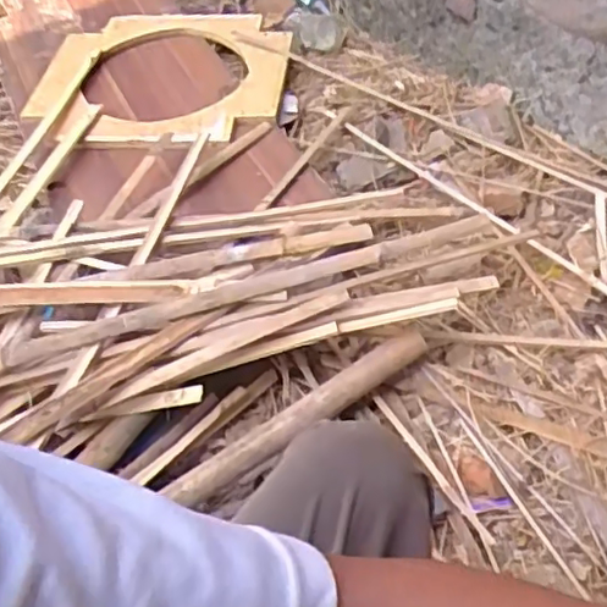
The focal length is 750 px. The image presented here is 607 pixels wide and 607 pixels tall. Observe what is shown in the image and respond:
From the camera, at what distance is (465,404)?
1005 mm

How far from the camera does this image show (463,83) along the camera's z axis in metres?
1.452

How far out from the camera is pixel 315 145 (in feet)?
4.482

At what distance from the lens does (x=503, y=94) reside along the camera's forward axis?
4.706ft

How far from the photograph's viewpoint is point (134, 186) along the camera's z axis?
50.86 inches

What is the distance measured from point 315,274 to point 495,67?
67.2cm

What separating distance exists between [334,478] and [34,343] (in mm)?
599

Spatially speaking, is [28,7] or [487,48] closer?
[487,48]

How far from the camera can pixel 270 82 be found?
1.416 m

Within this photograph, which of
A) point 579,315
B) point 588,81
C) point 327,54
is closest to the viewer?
point 579,315

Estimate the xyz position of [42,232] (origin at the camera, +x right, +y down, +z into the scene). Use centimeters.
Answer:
(-40.1, -10.9, 113.8)

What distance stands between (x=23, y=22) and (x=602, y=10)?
1.297 meters

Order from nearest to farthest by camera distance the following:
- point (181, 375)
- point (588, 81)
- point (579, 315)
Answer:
point (181, 375), point (579, 315), point (588, 81)

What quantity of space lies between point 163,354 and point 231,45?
0.859 metres

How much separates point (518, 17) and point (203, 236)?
0.707m

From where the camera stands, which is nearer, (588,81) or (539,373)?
(539,373)

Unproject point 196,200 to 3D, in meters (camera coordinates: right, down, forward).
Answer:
(-0.185, -0.177, 1.278)

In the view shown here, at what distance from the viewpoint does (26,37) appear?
1.716m

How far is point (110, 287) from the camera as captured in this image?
3.359ft

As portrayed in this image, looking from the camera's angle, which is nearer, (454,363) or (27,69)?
(454,363)

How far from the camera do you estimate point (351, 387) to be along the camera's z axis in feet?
3.249

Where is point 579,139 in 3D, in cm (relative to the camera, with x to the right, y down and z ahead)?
(50.5, -30.0, 137.1)

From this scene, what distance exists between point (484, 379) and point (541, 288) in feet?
0.685
